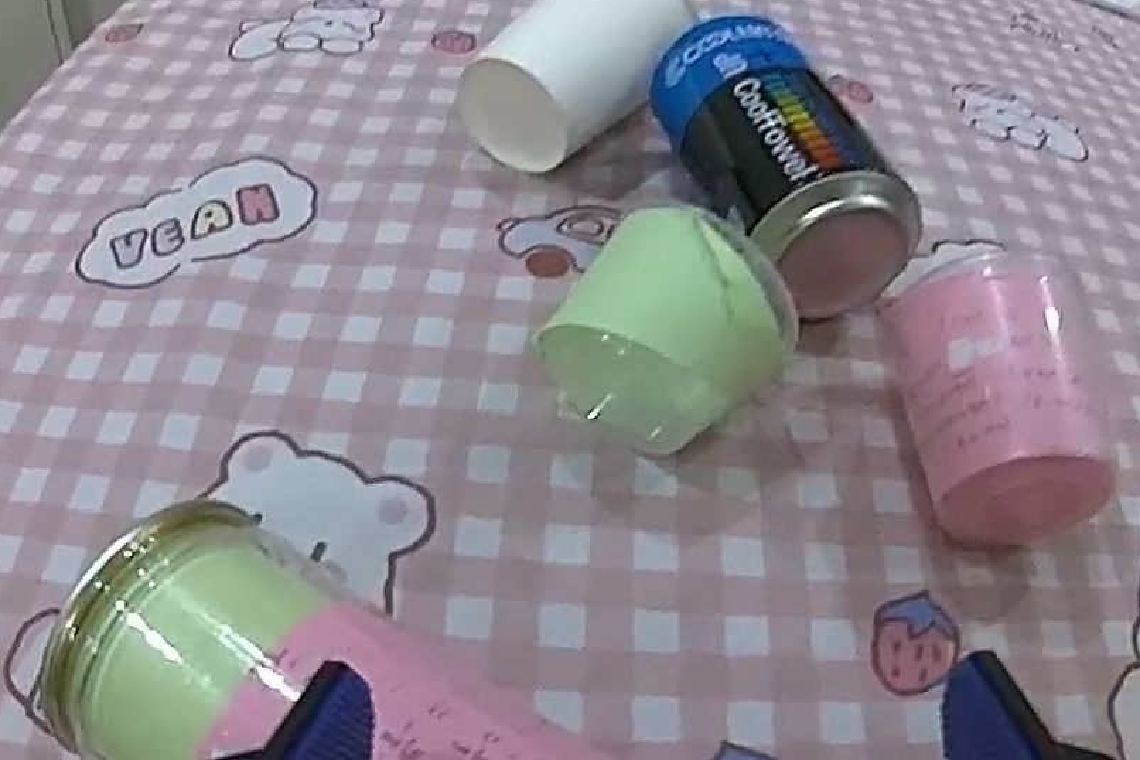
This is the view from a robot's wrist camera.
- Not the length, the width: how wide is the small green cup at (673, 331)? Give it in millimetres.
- About 56 millimetres.
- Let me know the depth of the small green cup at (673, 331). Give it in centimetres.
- About 22.0 centimetres.
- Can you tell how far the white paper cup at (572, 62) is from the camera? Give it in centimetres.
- About 29.8 centimetres.
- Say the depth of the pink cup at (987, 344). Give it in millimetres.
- About 231 millimetres.
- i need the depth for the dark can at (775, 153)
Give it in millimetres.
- About 260 millimetres.
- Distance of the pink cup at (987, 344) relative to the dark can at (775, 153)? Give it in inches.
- About 3.5 inches.
